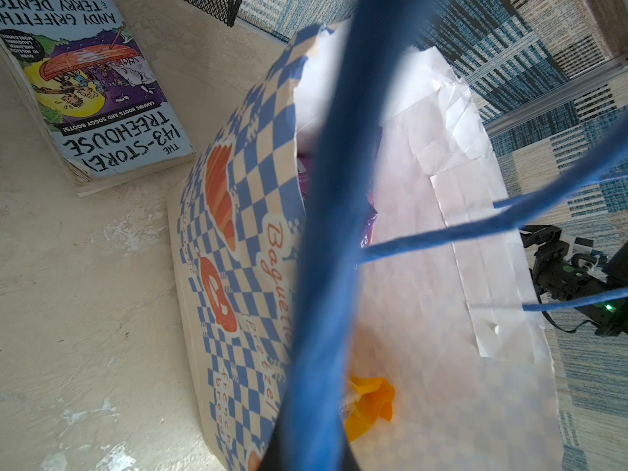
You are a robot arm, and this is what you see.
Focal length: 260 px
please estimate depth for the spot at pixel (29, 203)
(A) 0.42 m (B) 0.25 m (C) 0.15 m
(B)
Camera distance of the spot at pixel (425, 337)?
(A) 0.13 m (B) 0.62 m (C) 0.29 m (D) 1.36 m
(C)
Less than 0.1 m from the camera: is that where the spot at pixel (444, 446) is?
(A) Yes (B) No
(B)
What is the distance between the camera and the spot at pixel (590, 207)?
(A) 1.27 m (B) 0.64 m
(B)
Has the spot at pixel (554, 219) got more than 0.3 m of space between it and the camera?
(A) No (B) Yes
(B)
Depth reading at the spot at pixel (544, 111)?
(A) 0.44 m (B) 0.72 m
(B)
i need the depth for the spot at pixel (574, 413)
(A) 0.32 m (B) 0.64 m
(B)
